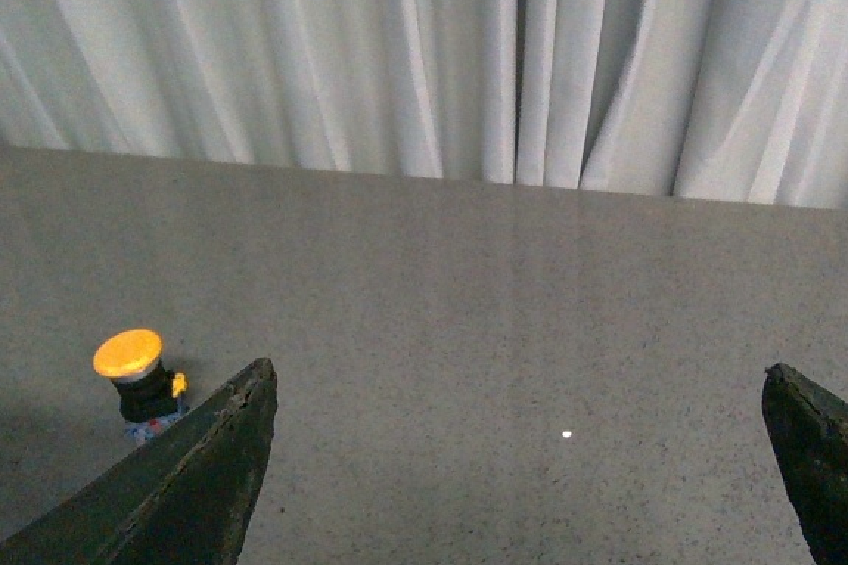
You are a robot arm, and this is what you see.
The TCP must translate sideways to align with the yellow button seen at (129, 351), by 21.0 centimetres left.
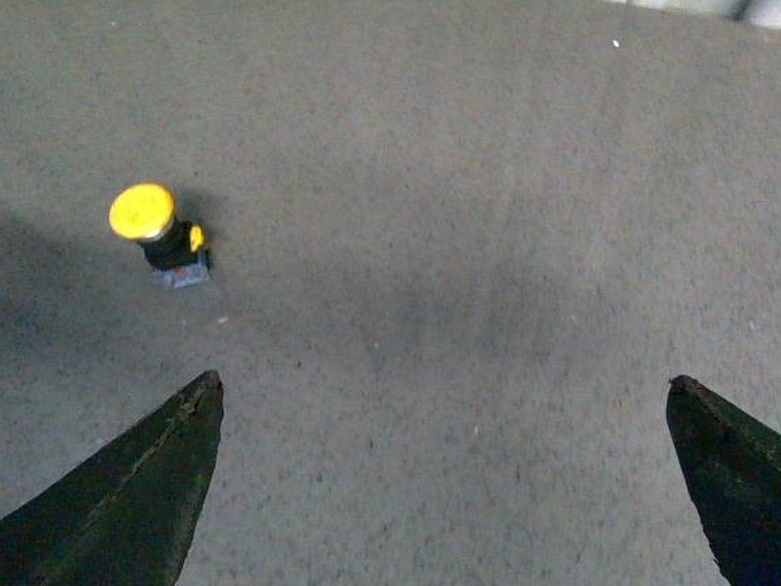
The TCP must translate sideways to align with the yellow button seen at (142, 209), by 15.7 centimetres left.
